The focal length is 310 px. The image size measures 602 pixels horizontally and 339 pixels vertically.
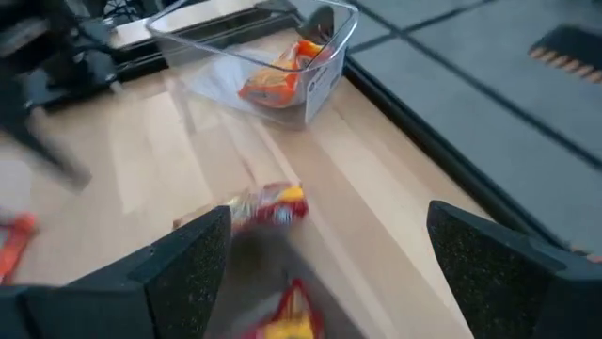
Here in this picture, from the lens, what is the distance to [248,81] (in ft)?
1.25

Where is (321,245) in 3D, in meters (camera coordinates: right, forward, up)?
(0.020, 0.301, -0.076)

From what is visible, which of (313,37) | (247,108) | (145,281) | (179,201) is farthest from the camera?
(313,37)

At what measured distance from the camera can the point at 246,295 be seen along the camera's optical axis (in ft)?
0.90

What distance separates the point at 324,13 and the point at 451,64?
5.344ft

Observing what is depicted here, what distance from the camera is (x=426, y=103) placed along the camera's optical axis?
1631 mm

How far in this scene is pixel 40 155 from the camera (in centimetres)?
15.8

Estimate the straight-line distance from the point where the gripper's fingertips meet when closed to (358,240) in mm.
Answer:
205

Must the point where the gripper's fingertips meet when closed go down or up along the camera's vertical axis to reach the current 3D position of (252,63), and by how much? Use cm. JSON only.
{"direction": "up", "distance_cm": 13.5}

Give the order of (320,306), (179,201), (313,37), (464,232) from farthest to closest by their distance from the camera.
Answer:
1. (313,37)
2. (179,201)
3. (320,306)
4. (464,232)

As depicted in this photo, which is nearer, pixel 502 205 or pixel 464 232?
pixel 464 232

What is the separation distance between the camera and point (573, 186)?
1.27 meters

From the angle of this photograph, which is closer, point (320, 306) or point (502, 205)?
point (320, 306)

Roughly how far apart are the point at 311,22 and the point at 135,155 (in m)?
0.34

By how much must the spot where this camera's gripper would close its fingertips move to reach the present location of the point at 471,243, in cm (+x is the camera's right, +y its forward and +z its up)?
(3.6, -2.7, -0.2)

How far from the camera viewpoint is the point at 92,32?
0.51m

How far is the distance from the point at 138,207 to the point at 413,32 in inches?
85.68

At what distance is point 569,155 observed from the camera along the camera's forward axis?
1365 mm

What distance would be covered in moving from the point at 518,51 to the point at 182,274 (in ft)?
7.74

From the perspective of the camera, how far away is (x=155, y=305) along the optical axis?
0.197 ft

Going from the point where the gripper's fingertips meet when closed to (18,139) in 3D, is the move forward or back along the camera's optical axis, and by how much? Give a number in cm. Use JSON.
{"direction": "forward", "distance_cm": 4.4}

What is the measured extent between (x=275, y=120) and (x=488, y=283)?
13.64 inches

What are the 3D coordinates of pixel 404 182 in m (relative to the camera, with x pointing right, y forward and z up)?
(0.116, 0.339, -0.015)

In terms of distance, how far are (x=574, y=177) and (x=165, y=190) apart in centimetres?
163.5

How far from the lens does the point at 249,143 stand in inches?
15.21

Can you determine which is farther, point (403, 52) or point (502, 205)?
point (403, 52)

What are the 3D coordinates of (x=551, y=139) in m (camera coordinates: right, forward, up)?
(1.183, 1.425, 0.134)
